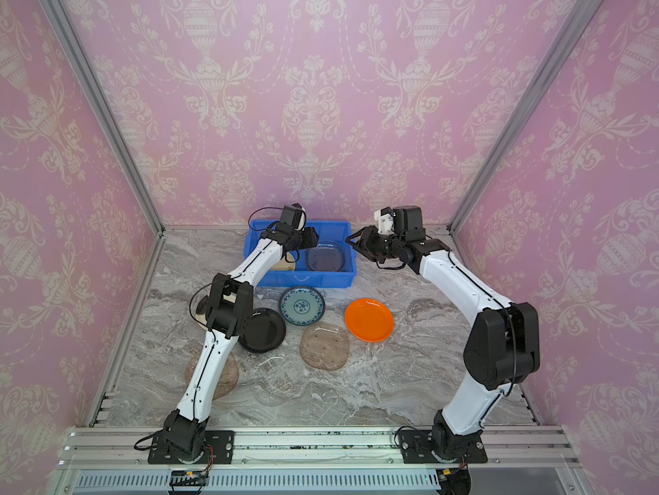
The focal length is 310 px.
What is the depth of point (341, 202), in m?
1.182
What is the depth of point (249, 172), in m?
1.073
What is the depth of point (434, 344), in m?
0.925
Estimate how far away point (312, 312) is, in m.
0.990
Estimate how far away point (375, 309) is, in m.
0.980
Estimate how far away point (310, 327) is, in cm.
94.8
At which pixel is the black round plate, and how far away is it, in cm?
(253, 334), 93.7 cm
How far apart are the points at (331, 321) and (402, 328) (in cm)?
22.0
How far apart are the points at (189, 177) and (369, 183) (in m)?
0.644
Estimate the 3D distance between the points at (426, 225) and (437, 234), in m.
0.072
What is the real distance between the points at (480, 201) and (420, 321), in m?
0.517
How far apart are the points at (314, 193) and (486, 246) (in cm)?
63.7
